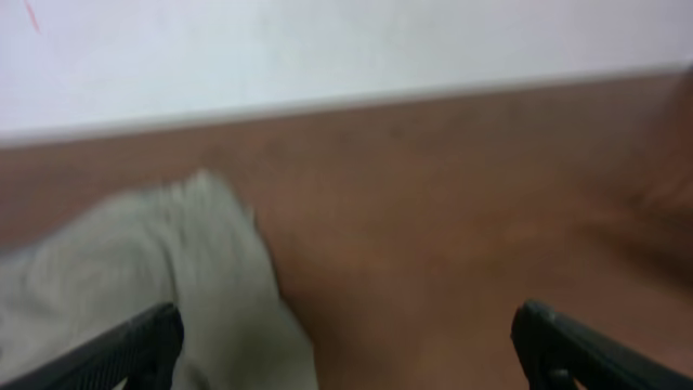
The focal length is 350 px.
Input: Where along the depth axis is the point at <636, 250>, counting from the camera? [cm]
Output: Roughly 43.5 cm from the viewpoint.
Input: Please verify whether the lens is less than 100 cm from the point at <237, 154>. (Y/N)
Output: Y.
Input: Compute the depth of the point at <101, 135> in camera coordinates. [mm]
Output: The depth is 514 mm.
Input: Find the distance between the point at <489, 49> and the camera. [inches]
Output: Roughly 25.4 in from the viewpoint.
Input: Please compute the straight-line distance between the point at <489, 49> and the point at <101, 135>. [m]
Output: I'd say 0.665 m.
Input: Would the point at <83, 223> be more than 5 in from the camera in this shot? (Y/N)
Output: Y.
